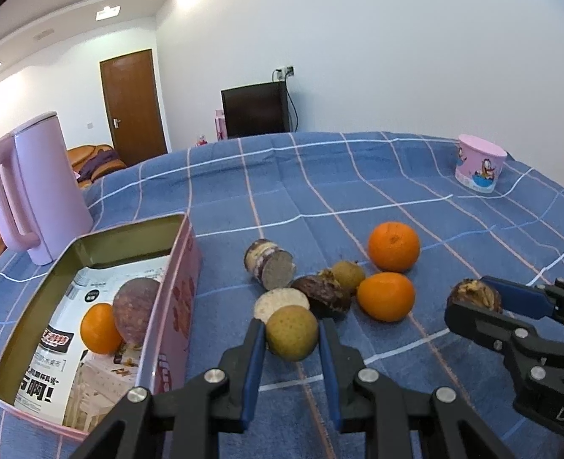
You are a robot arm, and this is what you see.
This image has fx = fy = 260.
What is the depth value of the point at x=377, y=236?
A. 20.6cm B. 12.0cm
A
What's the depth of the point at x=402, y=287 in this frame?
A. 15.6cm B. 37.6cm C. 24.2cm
A
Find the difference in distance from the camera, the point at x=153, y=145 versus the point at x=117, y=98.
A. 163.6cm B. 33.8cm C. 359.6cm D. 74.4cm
D
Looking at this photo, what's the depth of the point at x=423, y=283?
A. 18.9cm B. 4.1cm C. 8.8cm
A
